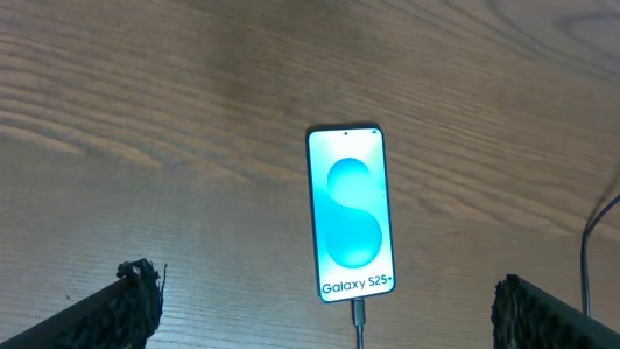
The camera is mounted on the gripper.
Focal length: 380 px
the phone @ <345, 146> separation from fingertips (centimeters) ... 26.5
